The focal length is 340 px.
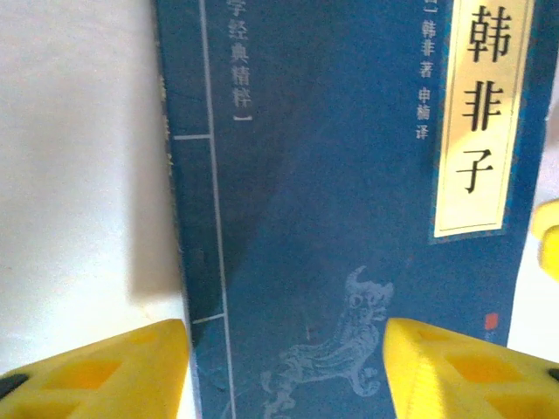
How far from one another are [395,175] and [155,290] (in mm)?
80

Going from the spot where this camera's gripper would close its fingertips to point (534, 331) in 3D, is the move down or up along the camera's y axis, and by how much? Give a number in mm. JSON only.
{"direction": "down", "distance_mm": 37}

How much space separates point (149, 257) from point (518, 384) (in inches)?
3.34

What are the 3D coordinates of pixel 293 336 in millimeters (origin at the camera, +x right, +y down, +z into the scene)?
(4, 41, 109)

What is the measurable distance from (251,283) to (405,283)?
5.8 centimetres

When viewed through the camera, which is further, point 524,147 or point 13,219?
point 524,147

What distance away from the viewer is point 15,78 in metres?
0.072

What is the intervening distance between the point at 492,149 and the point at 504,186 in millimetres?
17

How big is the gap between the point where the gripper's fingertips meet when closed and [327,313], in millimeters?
23

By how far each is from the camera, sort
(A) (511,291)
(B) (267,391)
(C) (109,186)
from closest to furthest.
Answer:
(C) (109,186) → (B) (267,391) → (A) (511,291)

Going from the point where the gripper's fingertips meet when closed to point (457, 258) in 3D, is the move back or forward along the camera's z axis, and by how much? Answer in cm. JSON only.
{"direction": "forward", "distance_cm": 3.5}

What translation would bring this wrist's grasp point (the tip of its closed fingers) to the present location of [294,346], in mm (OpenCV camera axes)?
(3, 9, 17)

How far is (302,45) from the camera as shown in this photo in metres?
0.089

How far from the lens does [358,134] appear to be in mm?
101

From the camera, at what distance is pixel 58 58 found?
0.074 meters

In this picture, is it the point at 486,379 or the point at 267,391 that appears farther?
the point at 267,391

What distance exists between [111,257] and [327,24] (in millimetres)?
83

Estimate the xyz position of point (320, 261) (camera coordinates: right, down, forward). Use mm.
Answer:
(12, 16, 106)

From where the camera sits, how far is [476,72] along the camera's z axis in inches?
4.36

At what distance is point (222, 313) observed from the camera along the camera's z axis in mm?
98

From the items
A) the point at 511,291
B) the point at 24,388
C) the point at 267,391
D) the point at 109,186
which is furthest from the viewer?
the point at 511,291

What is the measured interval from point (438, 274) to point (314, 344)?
0.053 m

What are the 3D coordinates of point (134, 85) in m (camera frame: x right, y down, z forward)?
(-0.035, -0.030, 0.082)

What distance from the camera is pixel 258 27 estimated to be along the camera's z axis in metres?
0.084

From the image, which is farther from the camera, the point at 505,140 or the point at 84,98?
the point at 505,140

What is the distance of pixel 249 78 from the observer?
0.086 meters

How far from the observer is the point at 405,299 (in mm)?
124
